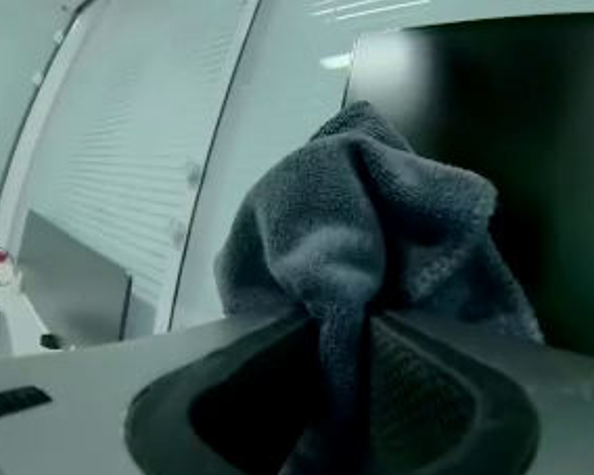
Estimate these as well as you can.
(1) The surface at (157, 44) further away than the cloth at (369, 224)? (Y/N)
Solution: Y.
(2) For the log: distance between the cloth at (369, 224) and the surface at (448, 49)? Roughly is fine.
Solution: My estimate is 10 cm.
(3) I'm trying to tell which is farther from the camera, the surface at (164, 342) or the surface at (513, 195).
Solution: It would be the surface at (513, 195).
(4) Report the depth value at the surface at (360, 247). Roughly is fine.
Solution: The depth is 10 cm.
(5) What depth does the camera see the surface at (448, 49) at? Roughly is fine.
Solution: Close to 13 cm.
